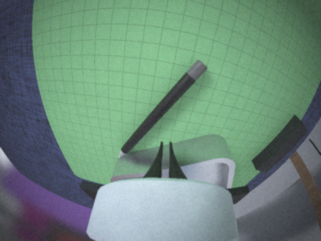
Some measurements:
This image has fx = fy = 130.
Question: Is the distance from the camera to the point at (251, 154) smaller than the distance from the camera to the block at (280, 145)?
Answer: No

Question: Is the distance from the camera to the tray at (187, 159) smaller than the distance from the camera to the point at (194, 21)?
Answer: No

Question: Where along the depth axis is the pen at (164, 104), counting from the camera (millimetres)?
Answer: 113 millimetres

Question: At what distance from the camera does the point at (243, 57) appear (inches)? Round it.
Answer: 4 inches

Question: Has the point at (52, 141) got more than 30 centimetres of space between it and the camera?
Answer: No

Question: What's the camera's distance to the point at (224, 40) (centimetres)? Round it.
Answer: 9 centimetres

